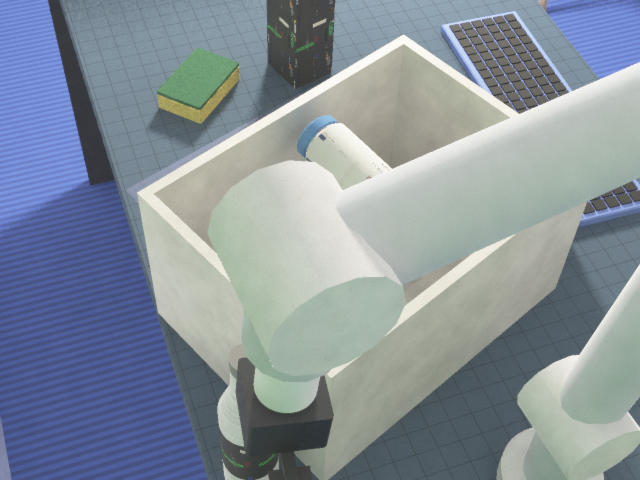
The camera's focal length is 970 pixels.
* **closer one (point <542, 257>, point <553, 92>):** point <542, 257>
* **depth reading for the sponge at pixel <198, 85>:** 4.6 ft
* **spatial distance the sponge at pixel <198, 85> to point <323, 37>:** 0.6 ft
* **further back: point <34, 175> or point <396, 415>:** point <34, 175>
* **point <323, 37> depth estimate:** 4.6 ft
